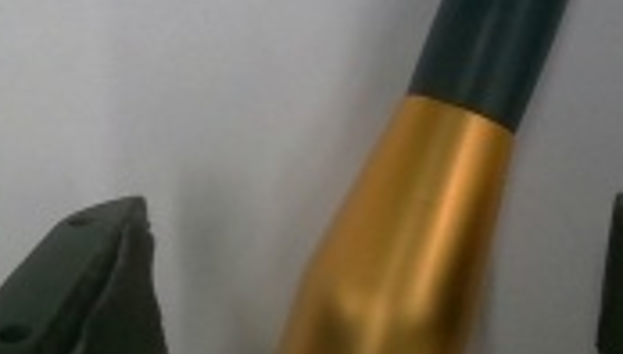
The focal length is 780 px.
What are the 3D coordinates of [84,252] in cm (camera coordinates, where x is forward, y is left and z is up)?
(8.1, 2.4, -0.8)

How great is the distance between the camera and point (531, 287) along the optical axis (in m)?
0.126

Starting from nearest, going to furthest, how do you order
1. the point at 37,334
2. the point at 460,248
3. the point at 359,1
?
the point at 37,334 → the point at 460,248 → the point at 359,1

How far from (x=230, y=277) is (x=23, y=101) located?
0.142ft

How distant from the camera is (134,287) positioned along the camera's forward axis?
0.089 metres

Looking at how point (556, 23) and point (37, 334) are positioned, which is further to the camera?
point (556, 23)

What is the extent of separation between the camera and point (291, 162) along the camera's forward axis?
125 mm

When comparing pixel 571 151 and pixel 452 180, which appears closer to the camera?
pixel 452 180

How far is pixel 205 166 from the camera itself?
0.124 m

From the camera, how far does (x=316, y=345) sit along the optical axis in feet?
0.334

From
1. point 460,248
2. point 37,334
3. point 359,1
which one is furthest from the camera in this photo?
point 359,1

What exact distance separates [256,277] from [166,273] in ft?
0.047

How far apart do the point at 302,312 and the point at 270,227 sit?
0.022 meters

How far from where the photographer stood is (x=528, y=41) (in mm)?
110

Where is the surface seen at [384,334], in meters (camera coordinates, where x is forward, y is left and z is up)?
(0.100, -0.010, -0.021)

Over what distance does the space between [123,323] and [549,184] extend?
7.3 centimetres

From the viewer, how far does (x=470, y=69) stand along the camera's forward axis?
0.353ft

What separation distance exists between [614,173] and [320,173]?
4.7 centimetres

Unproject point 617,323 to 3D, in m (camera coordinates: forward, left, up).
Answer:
(0.096, -0.038, -0.018)

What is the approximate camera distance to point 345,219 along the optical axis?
0.357 feet

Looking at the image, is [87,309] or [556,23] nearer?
[87,309]

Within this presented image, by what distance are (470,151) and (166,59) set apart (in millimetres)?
50

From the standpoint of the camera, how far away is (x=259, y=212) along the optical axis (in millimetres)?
125
